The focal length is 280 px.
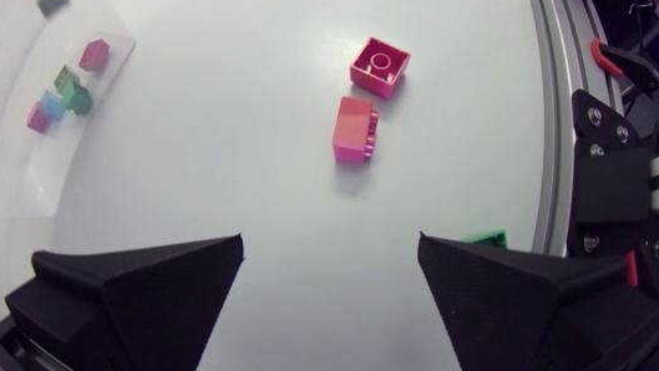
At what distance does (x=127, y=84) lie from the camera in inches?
8.63

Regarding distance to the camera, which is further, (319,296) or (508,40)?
(508,40)

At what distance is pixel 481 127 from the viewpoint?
185 millimetres

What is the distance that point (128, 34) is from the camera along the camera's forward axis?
0.21 m

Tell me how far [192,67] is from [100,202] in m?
0.15

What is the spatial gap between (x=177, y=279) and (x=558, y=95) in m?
0.27

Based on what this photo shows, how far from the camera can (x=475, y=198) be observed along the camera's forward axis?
17.7 centimetres

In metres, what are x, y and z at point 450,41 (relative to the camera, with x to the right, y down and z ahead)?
(0.102, -0.119, 0.199)

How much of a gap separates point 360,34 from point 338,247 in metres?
0.17

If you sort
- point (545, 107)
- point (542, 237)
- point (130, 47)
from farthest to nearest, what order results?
point (130, 47) → point (545, 107) → point (542, 237)

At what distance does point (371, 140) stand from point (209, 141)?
0.12 metres

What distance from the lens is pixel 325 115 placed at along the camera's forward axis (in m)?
0.20

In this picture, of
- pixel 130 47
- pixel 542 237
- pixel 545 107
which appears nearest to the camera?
pixel 542 237

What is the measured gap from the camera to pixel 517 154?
0.18 meters

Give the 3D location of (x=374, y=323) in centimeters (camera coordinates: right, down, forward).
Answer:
(2.9, 9.1, 16.9)

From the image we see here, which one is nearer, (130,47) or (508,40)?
(508,40)

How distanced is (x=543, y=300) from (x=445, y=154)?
0.15 meters

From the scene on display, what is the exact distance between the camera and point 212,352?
0.563ft

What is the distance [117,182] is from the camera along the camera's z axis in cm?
20.1

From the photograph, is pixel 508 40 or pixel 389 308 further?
pixel 508 40

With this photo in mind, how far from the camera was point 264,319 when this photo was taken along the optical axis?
17.5 cm

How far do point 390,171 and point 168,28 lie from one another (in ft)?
0.86

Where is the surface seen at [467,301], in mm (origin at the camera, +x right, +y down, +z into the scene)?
(40, 34, 70)
